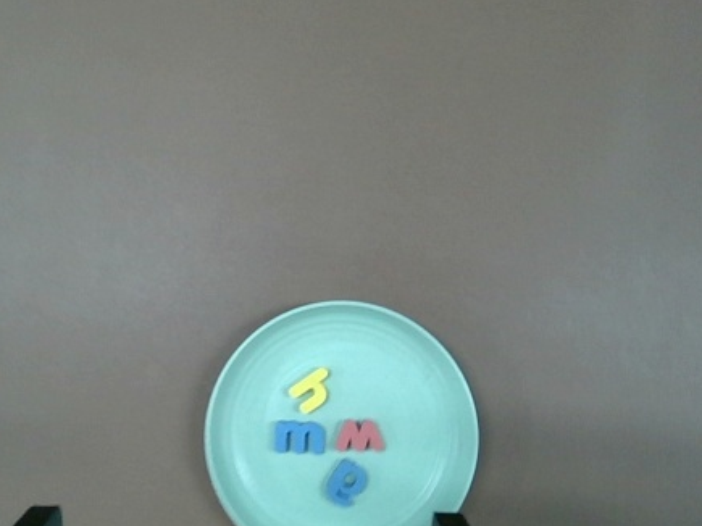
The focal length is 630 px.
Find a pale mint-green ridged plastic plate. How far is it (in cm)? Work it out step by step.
Location: (396, 376)
Opposite edges: (205, 438), (476, 438)
Span in the image = 476 - 205 = 271 px
Actual span ≈ 19.9 cm
Depth = focal length * actual span / span in the image = 630 * 19.9 / 271 = 46.3 cm
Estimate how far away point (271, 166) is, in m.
0.50
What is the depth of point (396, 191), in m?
0.49
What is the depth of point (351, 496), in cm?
47.4
